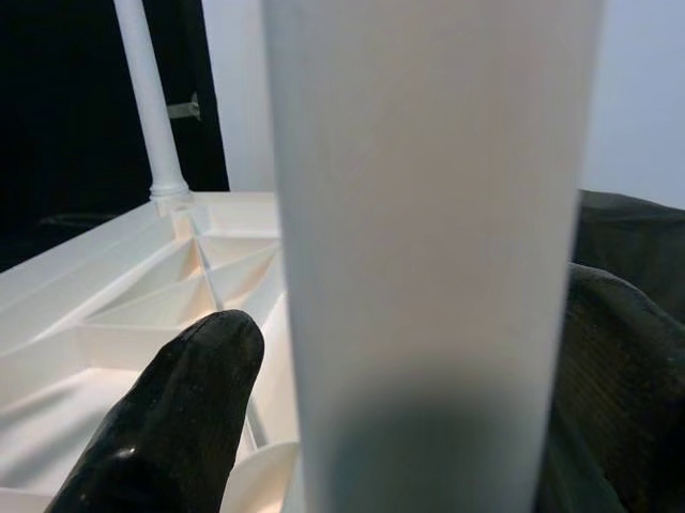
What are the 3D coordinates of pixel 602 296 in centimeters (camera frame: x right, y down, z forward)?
(4.4, 0.8, 7.2)

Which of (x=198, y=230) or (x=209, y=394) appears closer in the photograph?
(x=209, y=394)

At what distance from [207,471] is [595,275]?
0.243ft

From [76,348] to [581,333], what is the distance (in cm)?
31.6

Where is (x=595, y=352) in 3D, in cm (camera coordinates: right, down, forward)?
(4.1, 1.6, 6.8)

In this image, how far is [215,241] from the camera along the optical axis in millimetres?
474

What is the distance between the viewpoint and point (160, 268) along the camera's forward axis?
1.384ft

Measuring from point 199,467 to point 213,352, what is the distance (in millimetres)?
18

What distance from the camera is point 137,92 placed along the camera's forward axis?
0.484 m

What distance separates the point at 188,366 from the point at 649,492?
72 millimetres

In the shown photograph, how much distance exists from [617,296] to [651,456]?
0.024 meters

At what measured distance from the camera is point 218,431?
0.071 meters

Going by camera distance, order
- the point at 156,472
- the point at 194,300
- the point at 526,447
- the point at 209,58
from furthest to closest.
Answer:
the point at 209,58 → the point at 194,300 → the point at 526,447 → the point at 156,472

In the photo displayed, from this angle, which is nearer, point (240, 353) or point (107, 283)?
point (240, 353)

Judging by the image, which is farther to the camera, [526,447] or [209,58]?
[209,58]

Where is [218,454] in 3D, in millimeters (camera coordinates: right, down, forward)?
(-20, 33, 70)

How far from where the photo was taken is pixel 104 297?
36.1 centimetres

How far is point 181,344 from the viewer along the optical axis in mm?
72

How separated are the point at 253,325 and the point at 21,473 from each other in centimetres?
19.8

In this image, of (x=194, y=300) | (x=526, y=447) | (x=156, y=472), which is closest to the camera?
(x=156, y=472)

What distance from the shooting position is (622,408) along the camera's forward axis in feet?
0.212

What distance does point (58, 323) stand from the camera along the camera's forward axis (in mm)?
322

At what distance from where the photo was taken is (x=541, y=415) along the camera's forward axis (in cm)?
8.1
